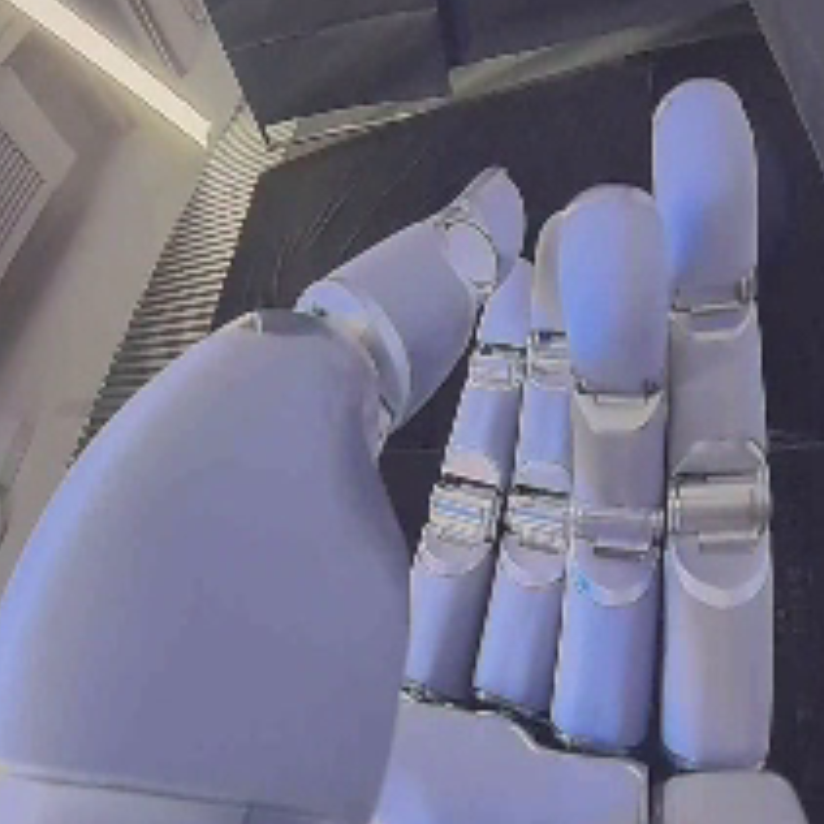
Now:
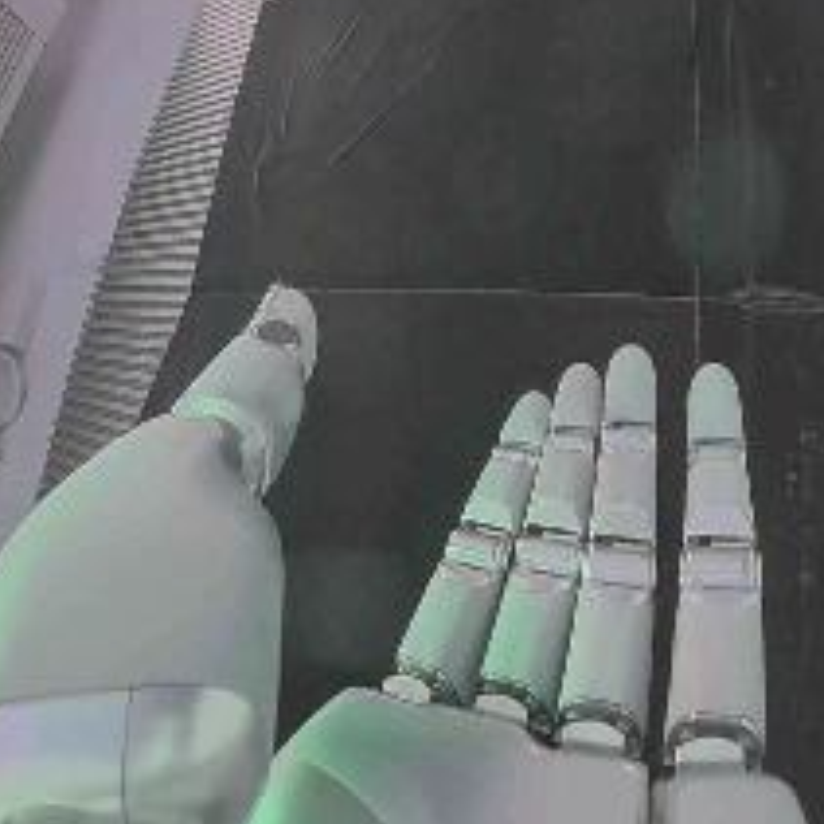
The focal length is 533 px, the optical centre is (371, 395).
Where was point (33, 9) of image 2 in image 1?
[44, 157]
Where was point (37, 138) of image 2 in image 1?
[37, 282]
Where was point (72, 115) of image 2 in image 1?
[72, 265]
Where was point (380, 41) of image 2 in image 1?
[368, 214]
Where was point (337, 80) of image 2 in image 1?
[326, 250]
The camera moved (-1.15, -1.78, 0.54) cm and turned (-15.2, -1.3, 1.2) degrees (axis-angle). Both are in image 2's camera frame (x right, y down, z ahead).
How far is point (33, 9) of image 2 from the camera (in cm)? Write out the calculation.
Same point in image 1: (44, 157)
Lens distortion: too large to triangulate
Depth by eye ≈ 146.1 cm
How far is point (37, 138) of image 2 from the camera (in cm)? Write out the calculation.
Same point in image 1: (37, 282)
Lens distortion: too large to triangulate
Depth by eye ≈ 157.0 cm
